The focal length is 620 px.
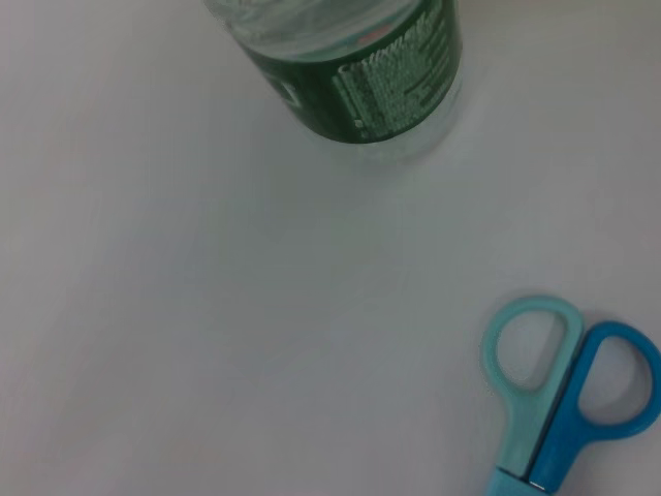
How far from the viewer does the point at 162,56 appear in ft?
0.83

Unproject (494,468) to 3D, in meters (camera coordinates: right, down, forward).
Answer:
(0.047, 0.066, 0.190)

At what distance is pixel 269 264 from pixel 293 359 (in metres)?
0.04

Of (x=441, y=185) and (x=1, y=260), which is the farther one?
(x=1, y=260)

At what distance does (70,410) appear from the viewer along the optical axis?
231 millimetres

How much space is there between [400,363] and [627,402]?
0.07 meters

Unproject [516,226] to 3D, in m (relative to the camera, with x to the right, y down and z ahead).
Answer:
(0.058, -0.007, 0.204)

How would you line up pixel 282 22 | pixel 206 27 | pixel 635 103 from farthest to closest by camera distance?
1. pixel 206 27
2. pixel 635 103
3. pixel 282 22

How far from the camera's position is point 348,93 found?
0.16 m

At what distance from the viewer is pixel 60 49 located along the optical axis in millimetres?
266

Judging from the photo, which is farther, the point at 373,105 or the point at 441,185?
the point at 441,185

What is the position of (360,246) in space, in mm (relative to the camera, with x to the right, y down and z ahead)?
(8, -1, 216)

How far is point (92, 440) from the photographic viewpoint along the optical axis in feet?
0.74

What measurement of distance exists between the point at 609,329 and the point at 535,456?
4.3 centimetres

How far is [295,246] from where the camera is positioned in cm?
22.2

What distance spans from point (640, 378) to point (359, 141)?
0.11 metres

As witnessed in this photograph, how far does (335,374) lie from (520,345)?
0.06 m

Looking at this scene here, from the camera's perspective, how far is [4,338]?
0.24m

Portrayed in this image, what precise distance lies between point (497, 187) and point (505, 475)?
0.09m

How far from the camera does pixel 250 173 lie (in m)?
0.23

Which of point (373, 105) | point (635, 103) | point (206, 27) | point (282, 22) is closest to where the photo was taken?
point (282, 22)

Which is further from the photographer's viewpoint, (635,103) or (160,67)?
(160,67)

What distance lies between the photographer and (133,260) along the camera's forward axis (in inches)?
9.34
